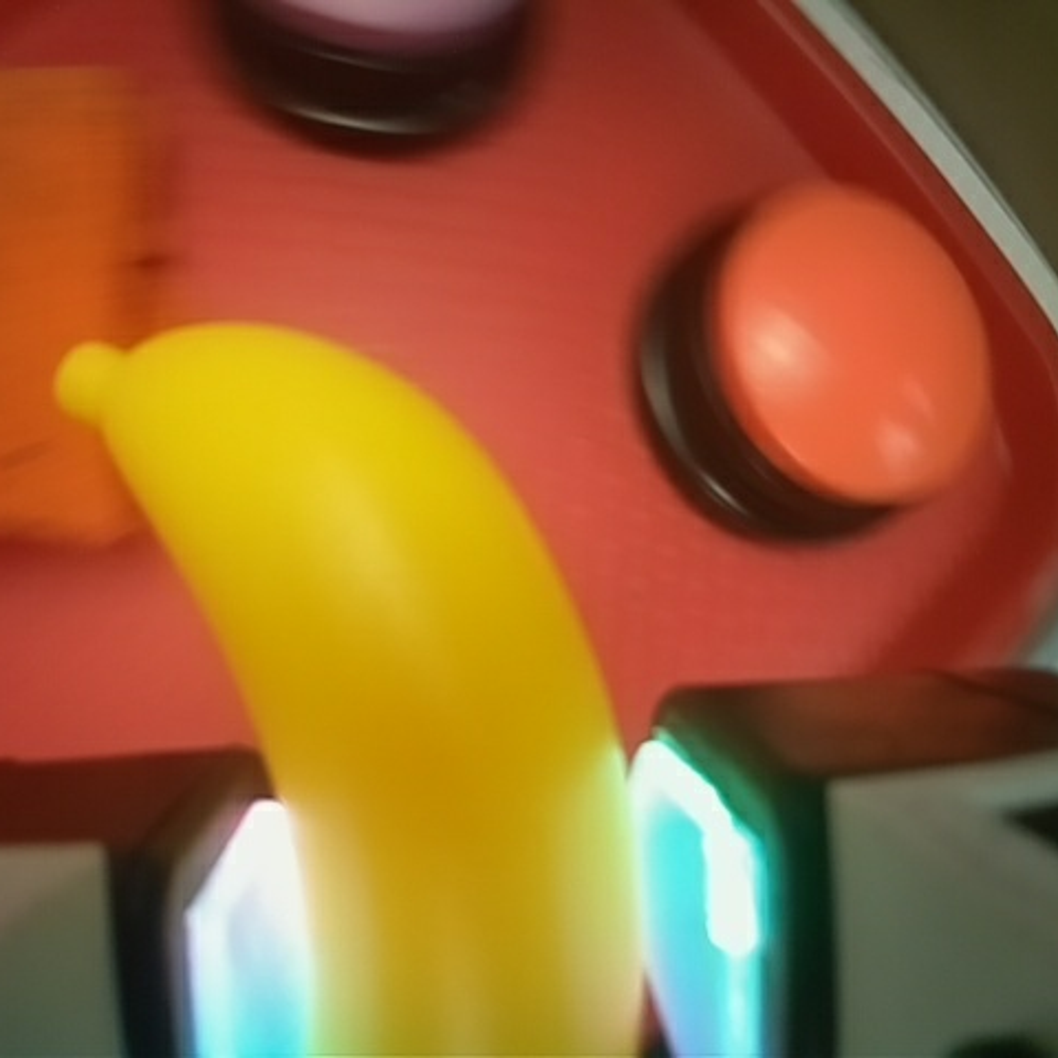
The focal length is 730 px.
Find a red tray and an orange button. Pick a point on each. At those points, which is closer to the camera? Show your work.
Red tray: pixel (488, 263), depth ≈ 18.1 cm
Orange button: pixel (849, 336), depth ≈ 15.3 cm
Comparison: 15.3 < 18.1
Closer to the camera: orange button
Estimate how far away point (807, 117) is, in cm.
19.0
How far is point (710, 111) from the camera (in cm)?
19.3
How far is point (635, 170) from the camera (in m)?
0.189
